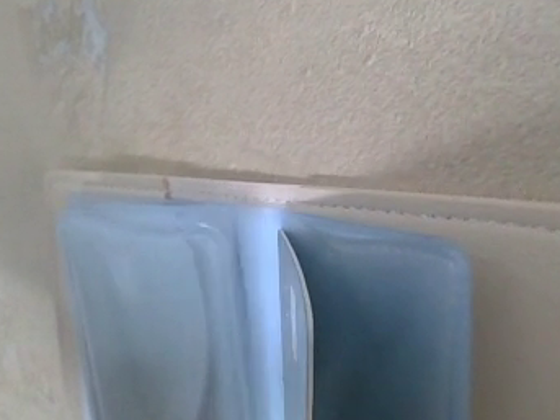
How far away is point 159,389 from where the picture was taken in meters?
0.164

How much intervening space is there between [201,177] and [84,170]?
0.187 ft

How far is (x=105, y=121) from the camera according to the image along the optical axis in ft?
0.573

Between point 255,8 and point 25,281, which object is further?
point 25,281

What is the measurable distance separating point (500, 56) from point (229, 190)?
0.067 meters

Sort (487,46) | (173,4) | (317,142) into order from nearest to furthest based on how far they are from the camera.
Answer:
1. (487,46)
2. (317,142)
3. (173,4)

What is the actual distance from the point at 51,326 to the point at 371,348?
0.146 metres

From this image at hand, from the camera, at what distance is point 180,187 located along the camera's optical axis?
0.501 ft

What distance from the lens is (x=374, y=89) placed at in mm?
108

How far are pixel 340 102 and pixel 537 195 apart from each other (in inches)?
1.55

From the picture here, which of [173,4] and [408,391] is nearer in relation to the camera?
[408,391]

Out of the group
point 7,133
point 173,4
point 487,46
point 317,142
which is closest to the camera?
point 487,46

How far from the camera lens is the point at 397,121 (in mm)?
105

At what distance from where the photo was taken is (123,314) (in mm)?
172

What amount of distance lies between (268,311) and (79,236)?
0.077 metres

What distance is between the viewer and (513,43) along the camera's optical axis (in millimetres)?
89

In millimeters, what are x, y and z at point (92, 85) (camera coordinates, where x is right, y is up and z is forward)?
(-50, 33, 177)

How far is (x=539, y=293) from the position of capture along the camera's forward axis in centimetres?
9.1

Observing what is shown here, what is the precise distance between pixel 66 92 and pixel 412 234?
12.3cm

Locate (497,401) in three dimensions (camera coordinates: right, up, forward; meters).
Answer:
(0.034, -0.030, 0.098)

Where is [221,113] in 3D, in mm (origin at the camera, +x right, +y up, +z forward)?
(-12, 20, 138)

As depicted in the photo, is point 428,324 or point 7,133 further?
point 7,133

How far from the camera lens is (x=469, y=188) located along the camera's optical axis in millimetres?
97
